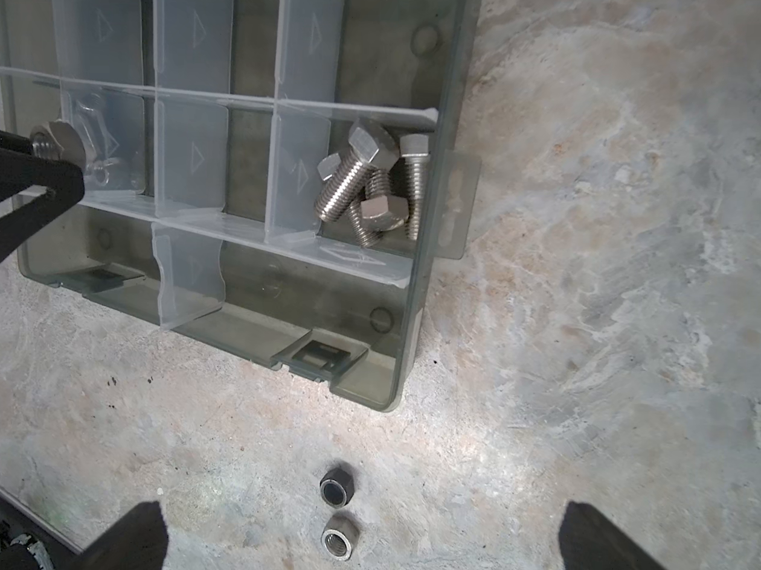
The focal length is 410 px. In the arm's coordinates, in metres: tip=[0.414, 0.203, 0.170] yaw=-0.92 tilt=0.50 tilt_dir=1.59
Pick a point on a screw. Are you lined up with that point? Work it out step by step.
Screw: at (374, 152)
Spot straight below the gripper: (463, 343)
Error right in the image ≈ -0.036 m
Error up in the image ≈ 0.093 m
Image right, in the arm's axes = (cos(yaw), sin(yaw)) = (cos(-0.92), sin(-0.92)) = (0.606, -0.796)
Image up, in the arm's axes = (-sin(yaw), cos(yaw)) = (0.796, 0.606)
Move = error right × image right + error up × image up = -0.036 × (0.606, -0.796) + 0.093 × (0.796, 0.606) = (0.052, 0.085) m
Goal = tip + move = (0.414, 0.203) + (0.052, 0.085) = (0.466, 0.288) m
Distance to move = √(0.052² + 0.085²) = 0.100 m
Lined up (within 0.02 m)? 0.100 ≥ 0.02, so no
